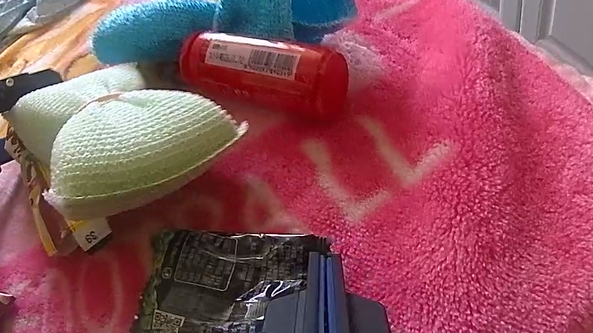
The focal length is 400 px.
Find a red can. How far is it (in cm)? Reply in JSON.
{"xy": [292, 77], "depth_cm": 17.1}
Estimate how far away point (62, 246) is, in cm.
15.4
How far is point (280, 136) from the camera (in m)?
0.186
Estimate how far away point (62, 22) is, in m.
0.401
